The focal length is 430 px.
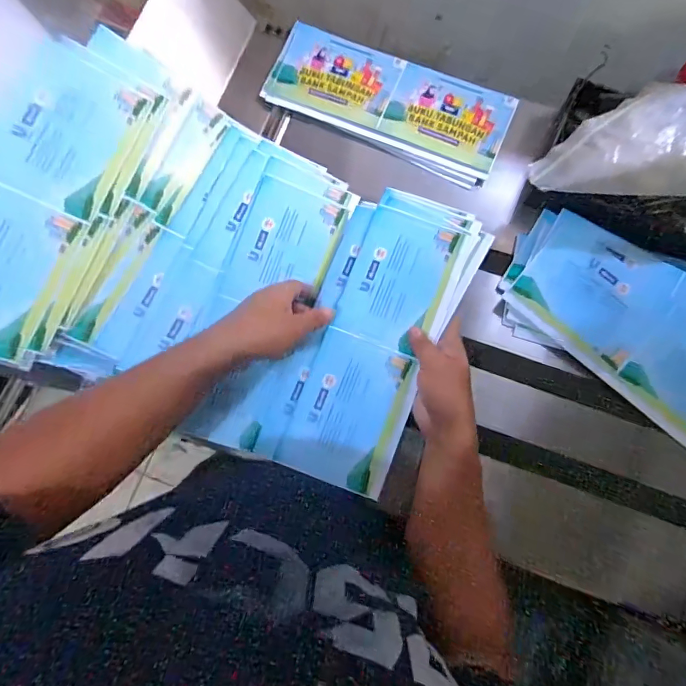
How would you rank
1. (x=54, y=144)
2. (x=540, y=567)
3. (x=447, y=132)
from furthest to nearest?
(x=540, y=567) → (x=447, y=132) → (x=54, y=144)

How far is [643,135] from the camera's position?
1.395 ft

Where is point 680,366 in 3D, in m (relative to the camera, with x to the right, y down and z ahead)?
(0.380, 0.026, 0.456)

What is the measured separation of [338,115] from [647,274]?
1.418 feet

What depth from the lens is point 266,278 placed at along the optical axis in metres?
0.512

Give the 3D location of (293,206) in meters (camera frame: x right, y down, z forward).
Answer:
(-0.058, -0.165, 0.525)

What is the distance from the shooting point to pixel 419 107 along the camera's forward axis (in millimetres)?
545

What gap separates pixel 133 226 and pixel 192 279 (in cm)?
8.4

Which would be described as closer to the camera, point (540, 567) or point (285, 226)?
point (285, 226)

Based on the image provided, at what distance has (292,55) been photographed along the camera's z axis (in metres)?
0.579

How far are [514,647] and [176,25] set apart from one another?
0.997 m

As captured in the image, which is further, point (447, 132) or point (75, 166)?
point (447, 132)

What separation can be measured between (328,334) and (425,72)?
14.47 inches

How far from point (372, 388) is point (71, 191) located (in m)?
0.374

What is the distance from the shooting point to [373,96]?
1.827 feet

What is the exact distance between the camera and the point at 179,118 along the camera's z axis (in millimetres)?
518

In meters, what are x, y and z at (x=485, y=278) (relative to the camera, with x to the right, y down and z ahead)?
(0.179, -0.082, 0.525)

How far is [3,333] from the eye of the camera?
454mm

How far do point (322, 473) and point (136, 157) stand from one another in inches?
15.67

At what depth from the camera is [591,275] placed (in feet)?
1.569

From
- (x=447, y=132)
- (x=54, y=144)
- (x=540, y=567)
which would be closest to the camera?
(x=54, y=144)

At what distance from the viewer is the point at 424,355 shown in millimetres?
450

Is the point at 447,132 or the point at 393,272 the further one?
the point at 447,132
